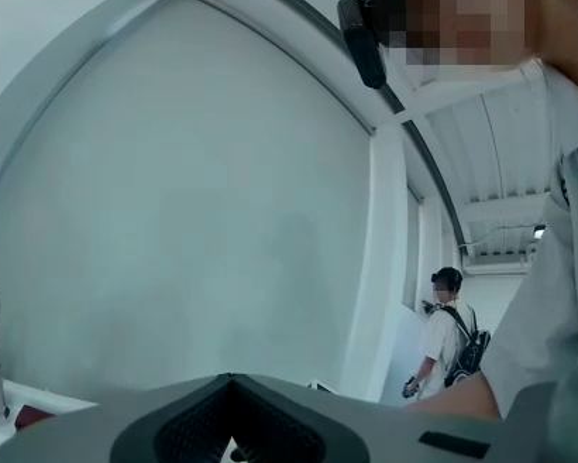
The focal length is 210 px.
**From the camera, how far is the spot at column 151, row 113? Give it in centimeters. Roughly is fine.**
58

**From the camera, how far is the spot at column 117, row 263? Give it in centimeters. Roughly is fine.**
43

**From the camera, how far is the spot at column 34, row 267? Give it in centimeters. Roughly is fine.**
28

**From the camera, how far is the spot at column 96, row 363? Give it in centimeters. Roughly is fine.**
33

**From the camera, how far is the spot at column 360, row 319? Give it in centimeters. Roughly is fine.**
114

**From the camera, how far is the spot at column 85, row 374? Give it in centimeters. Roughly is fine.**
30

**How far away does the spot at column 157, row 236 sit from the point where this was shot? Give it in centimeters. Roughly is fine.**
53

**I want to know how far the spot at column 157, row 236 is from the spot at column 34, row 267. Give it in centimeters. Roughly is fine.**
35

